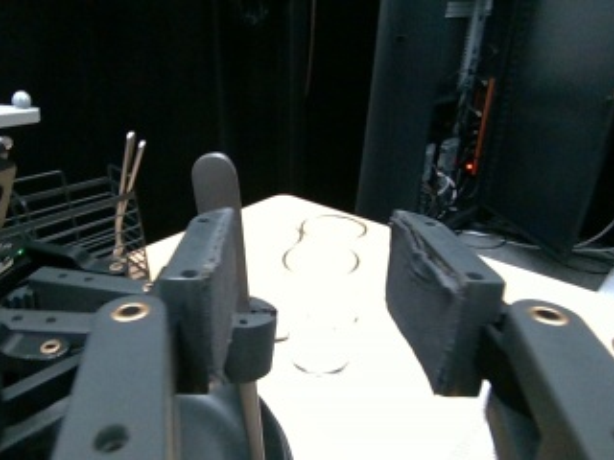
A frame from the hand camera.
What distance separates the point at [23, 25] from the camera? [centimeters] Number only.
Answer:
93
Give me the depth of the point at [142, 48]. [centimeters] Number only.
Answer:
117
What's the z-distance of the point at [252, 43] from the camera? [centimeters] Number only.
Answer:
145
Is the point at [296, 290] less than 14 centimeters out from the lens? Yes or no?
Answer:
No.
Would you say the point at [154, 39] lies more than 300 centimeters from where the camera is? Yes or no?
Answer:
No.
